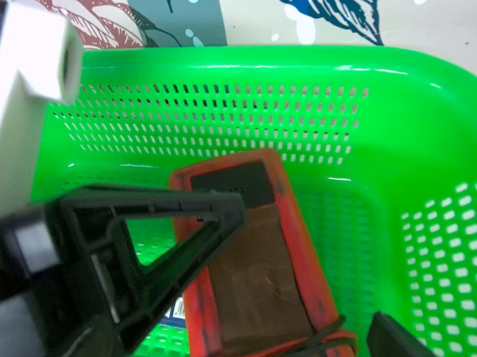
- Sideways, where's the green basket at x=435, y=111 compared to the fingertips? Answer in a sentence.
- Compared with the fingertips, the green basket at x=435, y=111 sits off to the side by 4.6in to the right.
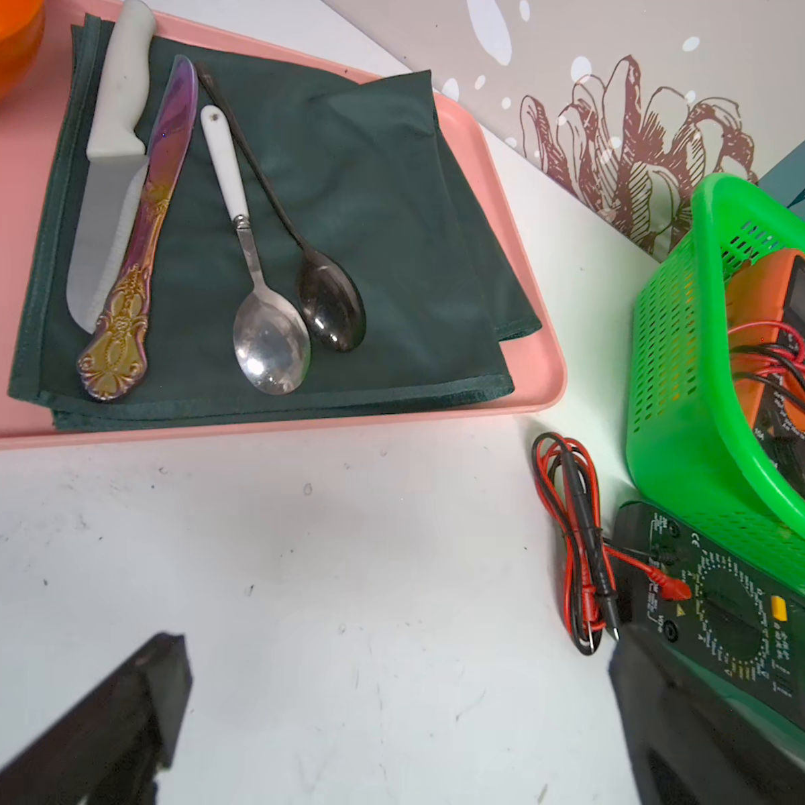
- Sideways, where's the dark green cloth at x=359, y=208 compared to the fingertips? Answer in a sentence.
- Compared with the fingertips, the dark green cloth at x=359, y=208 sits off to the side by 1.1in to the left.
